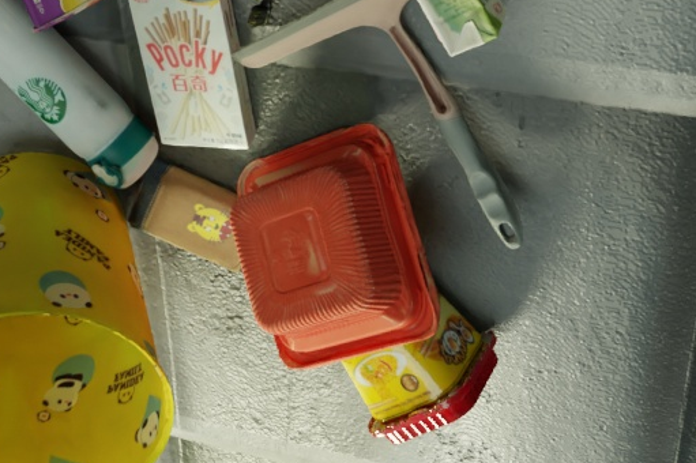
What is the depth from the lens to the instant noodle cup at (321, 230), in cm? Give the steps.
Edge pixels: (298, 143), (360, 354)
Actual size across the line of sight ≈ 18.3 cm
Size in the image = √((360 − 298)² + (354 − 143)²) = 220 px
Focal length ≈ 1250 px
Depth = focal length × actual size ÷ size in the image = 1250 × 18.3 ÷ 220 = 104.0 cm
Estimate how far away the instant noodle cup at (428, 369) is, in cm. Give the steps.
Edge pixels: (368, 423), (495, 337)
Actual size across the line of sight ≈ 13.4 cm
Size in the image = √((495 − 368)² + (423 − 337)²) = 153 px
Depth = focal length × actual size ÷ size in the image = 1250 × 13.4 ÷ 153 = 109.5 cm
